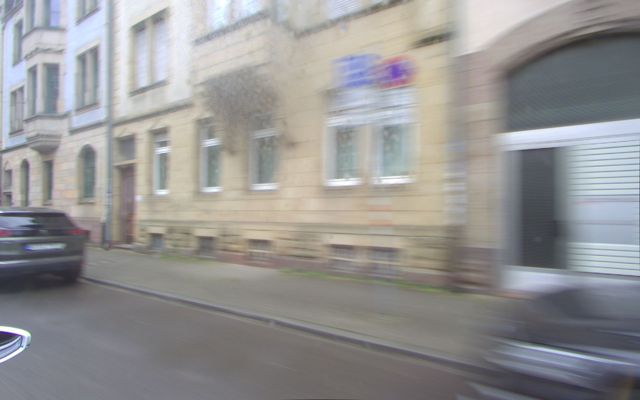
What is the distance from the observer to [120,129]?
11861 millimetres

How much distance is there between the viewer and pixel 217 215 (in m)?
9.05

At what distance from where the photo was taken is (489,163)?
5494 mm

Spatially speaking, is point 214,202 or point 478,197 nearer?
point 478,197

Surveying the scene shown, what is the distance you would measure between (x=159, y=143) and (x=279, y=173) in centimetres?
563

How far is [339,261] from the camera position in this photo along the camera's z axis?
23.1 feet

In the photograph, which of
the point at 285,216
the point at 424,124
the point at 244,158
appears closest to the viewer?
the point at 424,124

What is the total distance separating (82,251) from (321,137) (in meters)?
5.66

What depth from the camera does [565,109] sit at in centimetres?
509

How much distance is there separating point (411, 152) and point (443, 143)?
2.26 feet

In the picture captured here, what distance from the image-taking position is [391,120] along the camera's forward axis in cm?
451

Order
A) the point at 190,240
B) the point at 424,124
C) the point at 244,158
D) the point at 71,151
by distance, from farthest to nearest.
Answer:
the point at 71,151 → the point at 190,240 → the point at 244,158 → the point at 424,124

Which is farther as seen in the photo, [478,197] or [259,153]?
[259,153]

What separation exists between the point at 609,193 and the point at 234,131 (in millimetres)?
7748

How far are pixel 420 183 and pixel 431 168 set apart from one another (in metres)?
0.32

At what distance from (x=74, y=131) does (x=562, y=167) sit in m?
16.8

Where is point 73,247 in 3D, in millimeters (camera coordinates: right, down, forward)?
(-5119, 827, 6775)

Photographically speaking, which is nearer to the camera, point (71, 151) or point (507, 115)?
point (507, 115)

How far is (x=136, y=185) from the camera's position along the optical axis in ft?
36.9

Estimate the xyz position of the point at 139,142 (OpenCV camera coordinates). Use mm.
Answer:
(-6142, -2073, 11110)

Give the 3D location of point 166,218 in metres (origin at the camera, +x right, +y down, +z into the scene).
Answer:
(-4.83, 0.39, 10.28)

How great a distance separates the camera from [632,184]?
4.67 meters

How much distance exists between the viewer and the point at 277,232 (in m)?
7.83
